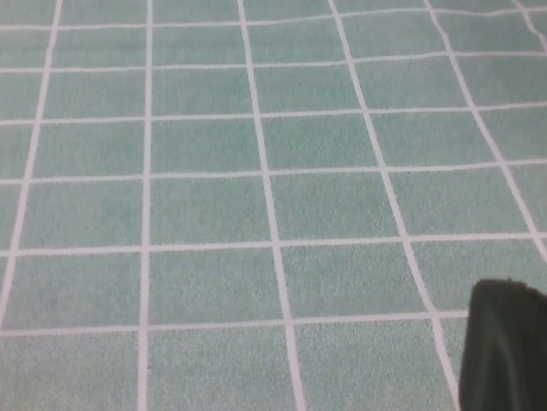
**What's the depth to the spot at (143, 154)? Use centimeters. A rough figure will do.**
About 34 cm.

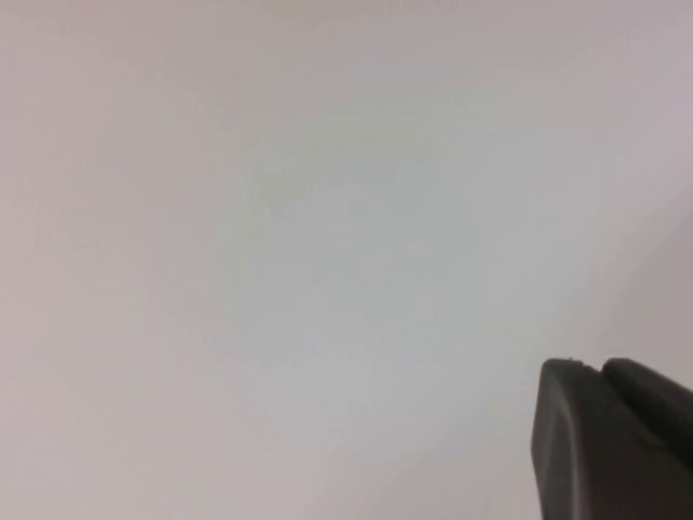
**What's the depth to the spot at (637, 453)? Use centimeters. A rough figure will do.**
About 8 cm.

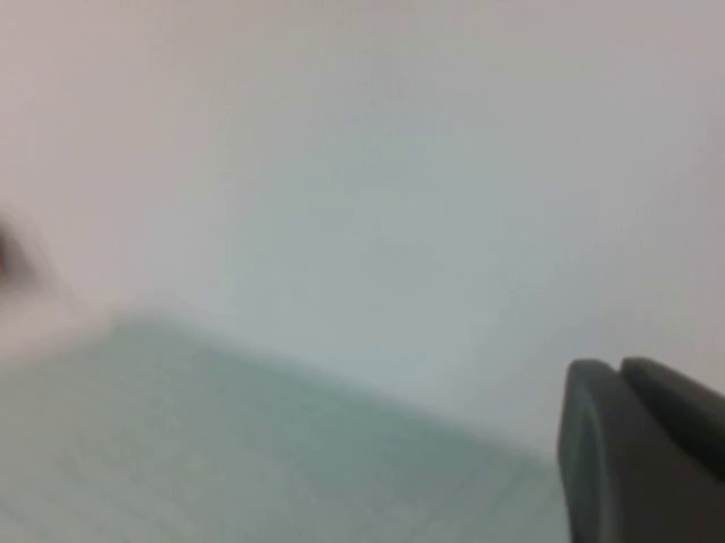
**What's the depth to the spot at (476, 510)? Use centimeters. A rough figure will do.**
About 65 cm.

